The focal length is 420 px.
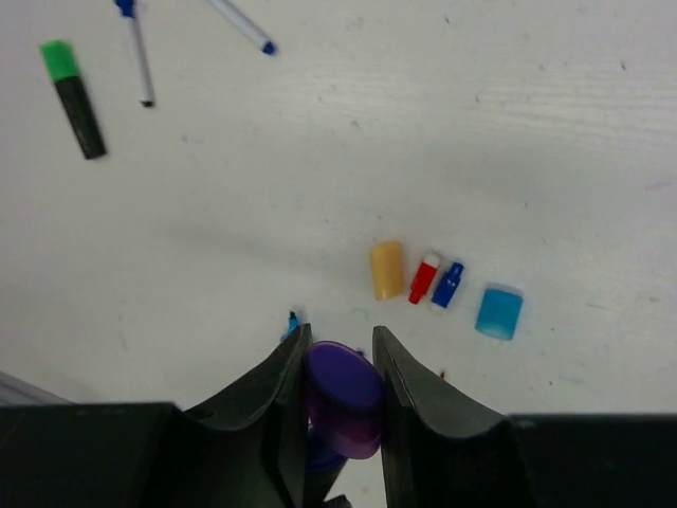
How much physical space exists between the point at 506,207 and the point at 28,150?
477mm

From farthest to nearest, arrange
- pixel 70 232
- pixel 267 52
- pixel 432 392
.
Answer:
pixel 70 232 > pixel 267 52 > pixel 432 392

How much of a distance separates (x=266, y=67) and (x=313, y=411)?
275mm

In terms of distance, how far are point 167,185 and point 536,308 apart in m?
0.325

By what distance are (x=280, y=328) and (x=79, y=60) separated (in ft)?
1.013

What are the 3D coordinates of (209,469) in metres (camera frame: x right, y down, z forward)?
(-0.018, 0.027, 0.054)

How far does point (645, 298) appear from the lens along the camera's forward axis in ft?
0.863

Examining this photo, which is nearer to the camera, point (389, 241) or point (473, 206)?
point (473, 206)

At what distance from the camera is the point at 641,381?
0.276m

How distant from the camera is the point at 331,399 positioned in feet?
0.411

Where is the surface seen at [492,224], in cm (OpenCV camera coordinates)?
(10.0, -2.5, 28.6)

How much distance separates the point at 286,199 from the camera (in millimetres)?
338

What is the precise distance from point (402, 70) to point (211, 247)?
221 mm

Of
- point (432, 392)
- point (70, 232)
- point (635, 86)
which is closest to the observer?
point (432, 392)

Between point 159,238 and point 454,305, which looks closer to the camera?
point 454,305

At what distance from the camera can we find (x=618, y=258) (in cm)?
26.3

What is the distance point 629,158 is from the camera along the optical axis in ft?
0.814

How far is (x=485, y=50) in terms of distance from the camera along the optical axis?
0.261 meters

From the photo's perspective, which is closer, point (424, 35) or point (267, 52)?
point (424, 35)

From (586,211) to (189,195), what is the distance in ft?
1.031

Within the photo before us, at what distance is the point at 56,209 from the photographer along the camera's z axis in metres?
0.440

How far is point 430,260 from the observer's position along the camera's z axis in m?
0.298

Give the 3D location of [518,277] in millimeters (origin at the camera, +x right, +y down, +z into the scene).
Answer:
(119, 12, 288)
